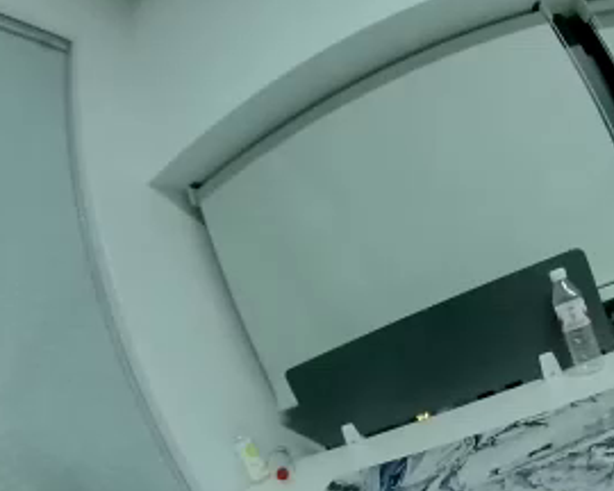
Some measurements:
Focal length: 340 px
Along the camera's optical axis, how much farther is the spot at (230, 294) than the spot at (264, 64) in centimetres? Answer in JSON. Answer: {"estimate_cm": 20.4}
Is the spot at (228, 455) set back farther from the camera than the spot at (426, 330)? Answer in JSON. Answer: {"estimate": true}
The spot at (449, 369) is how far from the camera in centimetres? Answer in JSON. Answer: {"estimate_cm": 69.7}
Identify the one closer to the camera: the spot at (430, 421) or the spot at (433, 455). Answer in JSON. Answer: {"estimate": "spot at (433, 455)"}
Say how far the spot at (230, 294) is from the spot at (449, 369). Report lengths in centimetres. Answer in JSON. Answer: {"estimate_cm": 84.5}
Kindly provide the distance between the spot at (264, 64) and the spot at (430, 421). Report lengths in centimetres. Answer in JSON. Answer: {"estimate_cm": 110.2}
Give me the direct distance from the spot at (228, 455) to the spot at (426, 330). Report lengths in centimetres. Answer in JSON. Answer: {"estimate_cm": 66.9}
